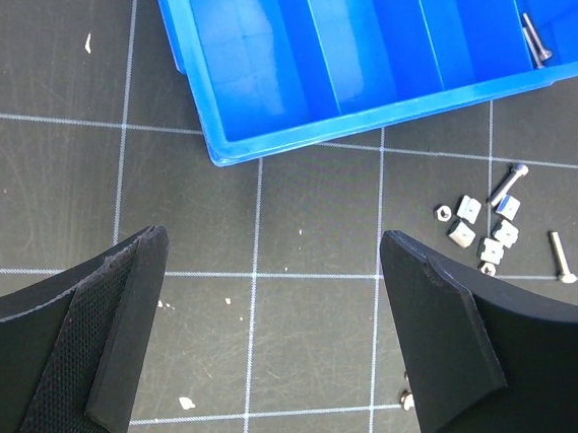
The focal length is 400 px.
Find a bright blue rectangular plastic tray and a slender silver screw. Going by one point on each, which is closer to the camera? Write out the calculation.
Bright blue rectangular plastic tray: at (305, 45), depth ≈ 29.3 cm
Slender silver screw: at (519, 169), depth ≈ 36.3 cm
Depths: 29.3 < 36.3
Closer to the camera: bright blue rectangular plastic tray
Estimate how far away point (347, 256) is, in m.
0.330
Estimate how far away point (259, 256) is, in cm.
31.4
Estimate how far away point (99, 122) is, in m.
0.292
